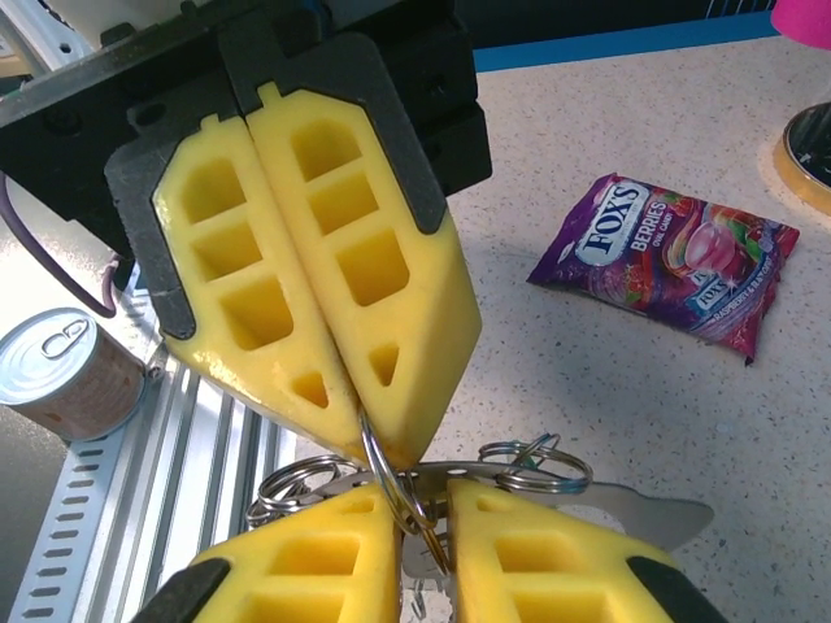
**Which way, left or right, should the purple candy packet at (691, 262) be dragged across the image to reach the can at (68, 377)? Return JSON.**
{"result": "left"}

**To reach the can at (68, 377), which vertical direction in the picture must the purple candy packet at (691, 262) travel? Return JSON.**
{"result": "down"}

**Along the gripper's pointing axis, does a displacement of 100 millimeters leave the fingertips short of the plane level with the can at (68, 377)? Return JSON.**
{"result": true}

